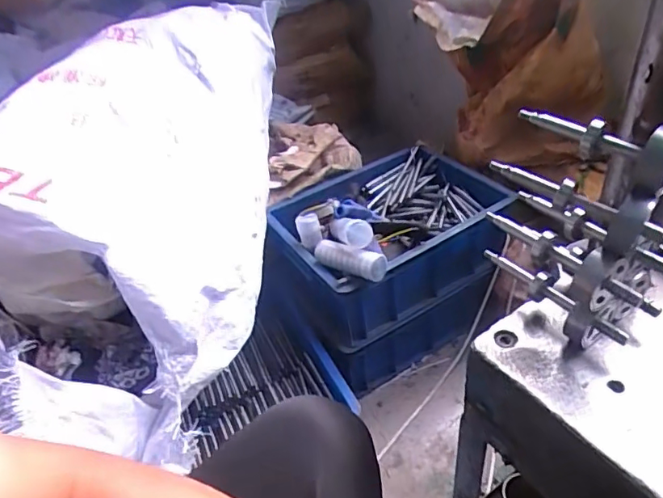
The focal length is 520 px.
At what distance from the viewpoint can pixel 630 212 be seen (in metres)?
0.40

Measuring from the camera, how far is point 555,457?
1.614 feet

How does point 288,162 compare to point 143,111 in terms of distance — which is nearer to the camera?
point 143,111

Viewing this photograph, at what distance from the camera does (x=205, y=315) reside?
0.72 metres

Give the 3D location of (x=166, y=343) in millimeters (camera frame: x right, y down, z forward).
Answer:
(-210, 122, 678)

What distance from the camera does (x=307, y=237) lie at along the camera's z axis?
92.1 cm

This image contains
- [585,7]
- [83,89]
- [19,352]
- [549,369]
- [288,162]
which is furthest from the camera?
[288,162]

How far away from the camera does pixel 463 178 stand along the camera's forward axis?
105.2cm

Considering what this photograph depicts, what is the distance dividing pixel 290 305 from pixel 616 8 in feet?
2.73

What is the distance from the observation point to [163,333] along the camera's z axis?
67.2 centimetres

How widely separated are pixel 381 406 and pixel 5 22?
167.7cm

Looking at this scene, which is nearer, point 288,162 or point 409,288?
point 409,288

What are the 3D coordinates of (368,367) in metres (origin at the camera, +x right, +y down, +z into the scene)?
(0.070, 0.220, 0.958)

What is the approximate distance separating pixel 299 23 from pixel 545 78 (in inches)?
28.17

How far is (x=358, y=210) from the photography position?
0.90 m

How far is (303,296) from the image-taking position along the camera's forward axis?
1.04 meters

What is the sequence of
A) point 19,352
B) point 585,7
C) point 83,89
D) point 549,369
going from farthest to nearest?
point 585,7 > point 83,89 > point 19,352 > point 549,369

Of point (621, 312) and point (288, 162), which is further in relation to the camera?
point (288, 162)

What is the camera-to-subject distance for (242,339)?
29.44 inches

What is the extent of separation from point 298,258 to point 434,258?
245mm

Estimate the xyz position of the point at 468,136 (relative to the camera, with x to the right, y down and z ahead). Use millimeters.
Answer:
(311, -255, 1153)

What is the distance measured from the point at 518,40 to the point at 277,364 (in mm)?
800

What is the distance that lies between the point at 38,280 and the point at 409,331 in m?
0.61
